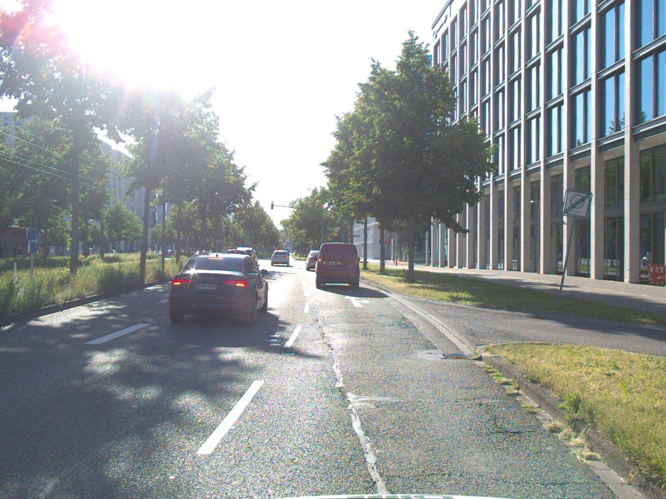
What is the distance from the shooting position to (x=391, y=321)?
49.4ft

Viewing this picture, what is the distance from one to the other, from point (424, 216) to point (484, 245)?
23691 millimetres

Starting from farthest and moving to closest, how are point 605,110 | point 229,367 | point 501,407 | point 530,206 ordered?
point 530,206 → point 605,110 → point 229,367 → point 501,407

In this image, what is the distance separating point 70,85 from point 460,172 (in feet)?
51.2

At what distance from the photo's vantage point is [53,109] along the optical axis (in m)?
18.6

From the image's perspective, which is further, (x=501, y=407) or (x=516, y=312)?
(x=516, y=312)

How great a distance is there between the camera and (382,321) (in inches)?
591

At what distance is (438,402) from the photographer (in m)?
7.06

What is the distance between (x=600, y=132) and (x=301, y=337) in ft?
95.9

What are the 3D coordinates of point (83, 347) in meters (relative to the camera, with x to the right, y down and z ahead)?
(-3.81, 1.42, 10.47)

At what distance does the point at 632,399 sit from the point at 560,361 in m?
2.44

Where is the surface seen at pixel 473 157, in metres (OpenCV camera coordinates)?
(6.20, -3.88, 29.42)

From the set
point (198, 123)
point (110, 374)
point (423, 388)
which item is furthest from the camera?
point (198, 123)

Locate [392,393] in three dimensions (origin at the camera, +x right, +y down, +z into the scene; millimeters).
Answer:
(668, 1530, 7490)

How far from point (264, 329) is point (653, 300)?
15.4 m

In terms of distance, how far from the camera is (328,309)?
17757 millimetres

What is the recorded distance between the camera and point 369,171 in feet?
108

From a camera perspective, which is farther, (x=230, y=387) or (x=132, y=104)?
(x=132, y=104)

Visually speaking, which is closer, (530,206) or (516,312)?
(516,312)

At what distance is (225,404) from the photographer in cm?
684

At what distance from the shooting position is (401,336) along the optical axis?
12.5 m

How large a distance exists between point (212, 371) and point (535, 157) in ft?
134

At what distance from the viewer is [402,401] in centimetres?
710
